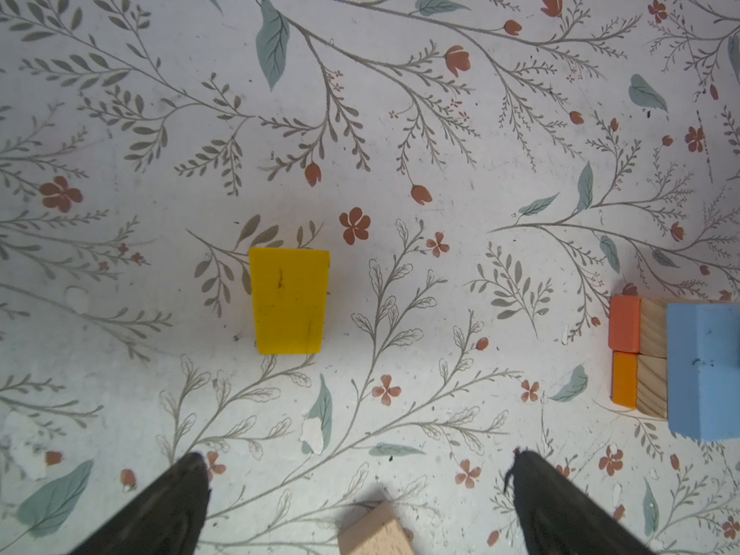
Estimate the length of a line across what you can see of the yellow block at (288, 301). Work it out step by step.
Physical size: about 2.9 cm
Opposite edges: (253, 301), (326, 301)
Size in pixels = 326 - 253 = 73 px
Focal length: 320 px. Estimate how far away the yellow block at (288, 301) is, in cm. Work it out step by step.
Distance from the camera = focal length * physical size / size in pixels = 320 * 2.9 / 73 = 12.7 cm
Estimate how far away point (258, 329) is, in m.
0.142
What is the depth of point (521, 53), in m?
0.188
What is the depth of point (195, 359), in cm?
14.8
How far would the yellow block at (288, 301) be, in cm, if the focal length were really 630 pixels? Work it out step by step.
Distance from the camera = focal length * physical size / size in pixels = 630 * 2.9 / 73 = 25.0 cm
